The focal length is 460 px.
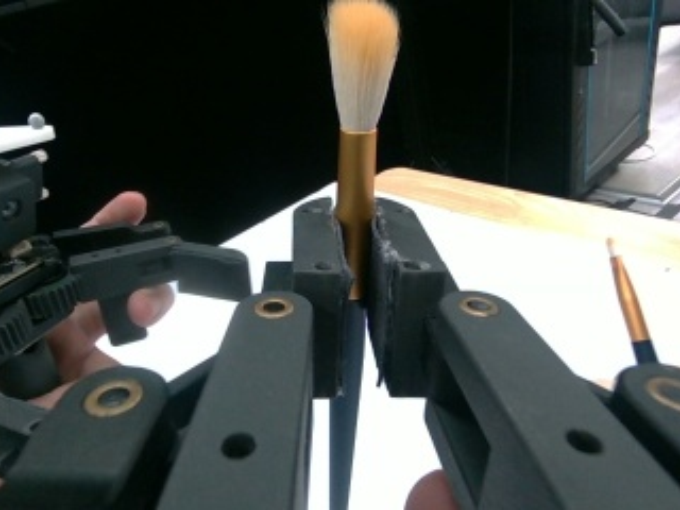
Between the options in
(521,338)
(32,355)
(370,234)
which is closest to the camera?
(521,338)

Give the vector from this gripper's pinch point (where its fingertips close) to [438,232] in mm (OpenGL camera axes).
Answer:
(93, 29, -353)

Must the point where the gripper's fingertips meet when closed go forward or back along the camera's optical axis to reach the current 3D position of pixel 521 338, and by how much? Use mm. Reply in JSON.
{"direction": "back", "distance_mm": 44}

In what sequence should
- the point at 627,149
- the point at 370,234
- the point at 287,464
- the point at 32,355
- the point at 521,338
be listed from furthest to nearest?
the point at 627,149 > the point at 32,355 > the point at 370,234 > the point at 521,338 > the point at 287,464

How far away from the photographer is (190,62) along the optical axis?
1.110m

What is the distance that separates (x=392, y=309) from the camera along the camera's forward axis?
0.286ft

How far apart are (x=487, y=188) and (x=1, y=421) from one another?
0.533m

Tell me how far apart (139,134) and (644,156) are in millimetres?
1895

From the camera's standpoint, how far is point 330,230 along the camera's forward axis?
98 millimetres

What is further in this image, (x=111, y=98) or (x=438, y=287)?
(x=111, y=98)

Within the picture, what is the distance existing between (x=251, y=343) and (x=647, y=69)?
2.181 meters

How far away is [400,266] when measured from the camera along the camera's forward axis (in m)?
0.084

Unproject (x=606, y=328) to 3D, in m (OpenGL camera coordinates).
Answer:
(0.178, -0.049, -0.314)

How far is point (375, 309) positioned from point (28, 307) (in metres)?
0.156

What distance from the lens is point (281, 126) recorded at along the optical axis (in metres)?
1.325

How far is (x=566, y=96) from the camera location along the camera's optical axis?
1.371 meters

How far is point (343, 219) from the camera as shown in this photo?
0.106 metres

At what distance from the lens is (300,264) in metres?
0.084

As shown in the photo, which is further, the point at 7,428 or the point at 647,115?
the point at 647,115

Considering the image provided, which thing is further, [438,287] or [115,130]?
[115,130]

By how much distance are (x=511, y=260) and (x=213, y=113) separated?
3.221 feet

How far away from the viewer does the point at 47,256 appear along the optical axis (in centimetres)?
19.2

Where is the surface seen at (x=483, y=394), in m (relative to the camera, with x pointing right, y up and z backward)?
(0.019, -0.018, -0.061)

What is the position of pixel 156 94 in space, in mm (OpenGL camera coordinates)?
(-436, 380, -1075)

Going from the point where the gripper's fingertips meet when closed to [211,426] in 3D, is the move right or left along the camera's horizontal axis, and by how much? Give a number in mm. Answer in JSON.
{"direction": "left", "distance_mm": 19}

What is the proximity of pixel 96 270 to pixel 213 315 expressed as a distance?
0.246m

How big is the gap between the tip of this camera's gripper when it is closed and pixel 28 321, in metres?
0.145
